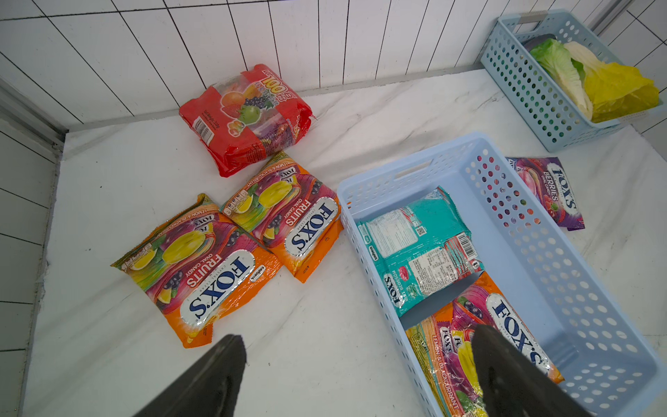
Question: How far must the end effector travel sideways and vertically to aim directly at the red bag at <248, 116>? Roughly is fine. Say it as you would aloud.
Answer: Left by six inches and up by two inches

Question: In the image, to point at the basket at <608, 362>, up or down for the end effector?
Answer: Down

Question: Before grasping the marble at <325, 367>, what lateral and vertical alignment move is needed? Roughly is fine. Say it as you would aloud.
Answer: Left by one inch and down by eight inches

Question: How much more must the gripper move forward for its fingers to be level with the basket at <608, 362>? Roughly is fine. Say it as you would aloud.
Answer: Four inches

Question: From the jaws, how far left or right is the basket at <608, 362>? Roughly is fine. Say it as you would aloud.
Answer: Right by thirteen inches

